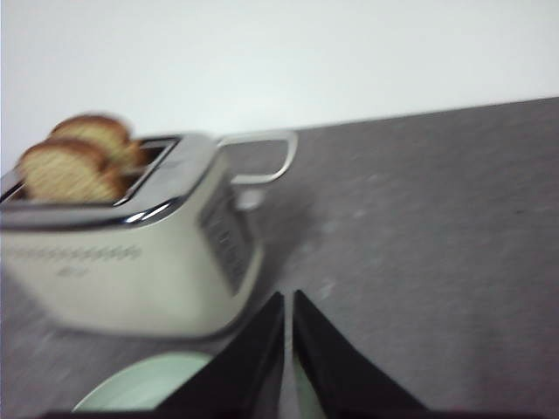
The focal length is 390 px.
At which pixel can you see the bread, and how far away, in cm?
[65,172], 34.8 cm

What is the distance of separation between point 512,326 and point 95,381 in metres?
0.413

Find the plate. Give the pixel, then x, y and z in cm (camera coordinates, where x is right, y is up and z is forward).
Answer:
[149,388], at (-13.1, -17.3, 37.9)

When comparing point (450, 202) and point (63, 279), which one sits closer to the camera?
point (63, 279)

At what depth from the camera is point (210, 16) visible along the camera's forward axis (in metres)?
0.662

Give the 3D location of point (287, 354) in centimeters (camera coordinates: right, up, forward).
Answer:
(0.1, -14.4, 38.7)

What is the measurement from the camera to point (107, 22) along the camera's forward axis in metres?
0.700

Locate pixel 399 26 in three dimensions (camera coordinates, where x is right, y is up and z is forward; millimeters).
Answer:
(177, 285, 619)

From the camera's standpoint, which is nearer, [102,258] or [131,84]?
[102,258]

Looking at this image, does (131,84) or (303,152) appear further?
(131,84)

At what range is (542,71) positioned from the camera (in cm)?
62.1

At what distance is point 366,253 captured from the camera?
469mm

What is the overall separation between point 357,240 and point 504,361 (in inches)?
7.99

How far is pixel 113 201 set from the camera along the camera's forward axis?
1.099 ft

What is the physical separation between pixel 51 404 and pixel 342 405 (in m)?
0.448

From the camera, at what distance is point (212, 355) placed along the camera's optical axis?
404mm

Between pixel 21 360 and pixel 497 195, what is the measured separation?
60.4cm

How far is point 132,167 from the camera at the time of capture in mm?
388

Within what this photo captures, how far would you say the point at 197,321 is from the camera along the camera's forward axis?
0.385 m
